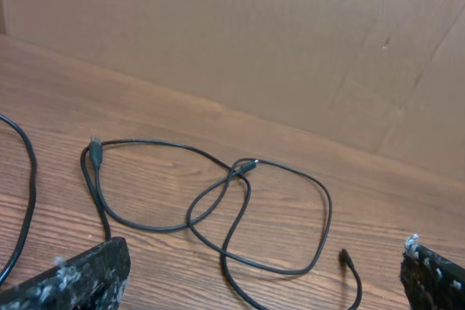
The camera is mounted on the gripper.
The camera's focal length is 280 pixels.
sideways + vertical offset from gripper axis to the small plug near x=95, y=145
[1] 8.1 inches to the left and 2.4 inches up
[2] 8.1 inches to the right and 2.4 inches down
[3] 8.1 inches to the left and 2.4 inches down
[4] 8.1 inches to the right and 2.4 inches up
3

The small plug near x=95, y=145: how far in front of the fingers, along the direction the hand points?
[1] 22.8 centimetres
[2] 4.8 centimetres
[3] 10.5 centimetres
1

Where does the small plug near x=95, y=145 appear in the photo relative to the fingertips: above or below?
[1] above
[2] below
1

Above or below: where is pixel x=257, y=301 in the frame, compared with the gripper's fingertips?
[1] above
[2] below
2

